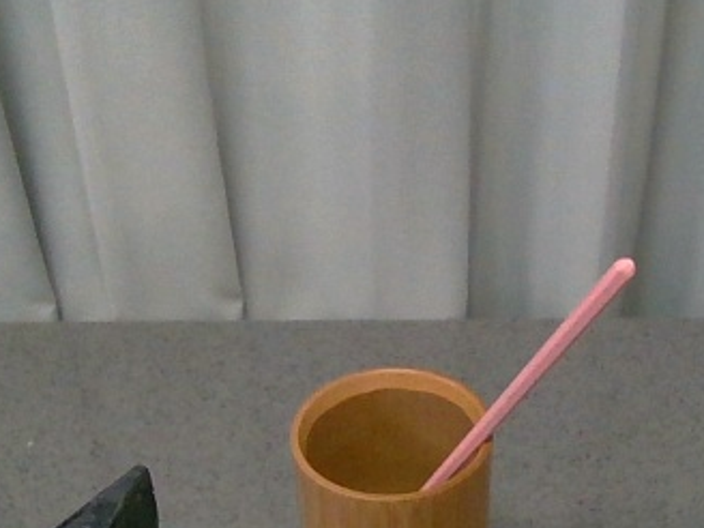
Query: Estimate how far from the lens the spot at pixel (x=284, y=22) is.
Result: 57.1 centimetres
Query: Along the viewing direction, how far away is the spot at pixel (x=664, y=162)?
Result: 64.6 centimetres
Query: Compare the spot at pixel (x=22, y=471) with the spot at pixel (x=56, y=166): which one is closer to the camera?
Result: The spot at pixel (x=22, y=471)
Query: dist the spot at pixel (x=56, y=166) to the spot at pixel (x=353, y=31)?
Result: 23.7 centimetres
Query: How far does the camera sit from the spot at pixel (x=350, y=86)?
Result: 57.1 centimetres
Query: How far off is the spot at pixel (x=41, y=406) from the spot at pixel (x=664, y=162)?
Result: 48.3 centimetres
